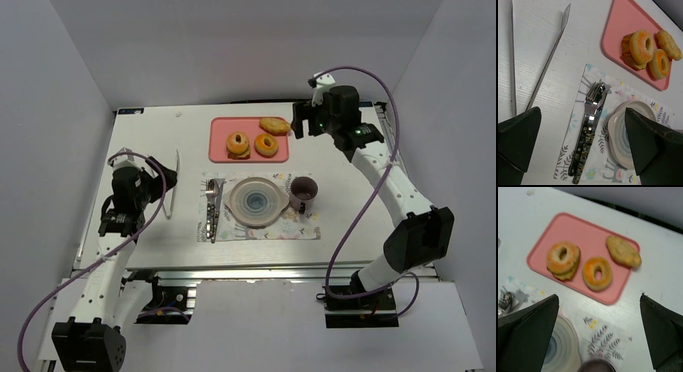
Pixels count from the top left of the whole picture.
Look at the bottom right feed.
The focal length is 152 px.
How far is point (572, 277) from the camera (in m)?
0.444
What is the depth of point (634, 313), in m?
0.426
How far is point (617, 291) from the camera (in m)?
0.440
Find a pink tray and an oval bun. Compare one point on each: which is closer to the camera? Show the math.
Pink tray: pixel (586, 231), depth ≈ 49.6 cm
Oval bun: pixel (623, 251), depth ≈ 43.3 cm
Comparison: 43.3 < 49.6
Closer to the camera: oval bun
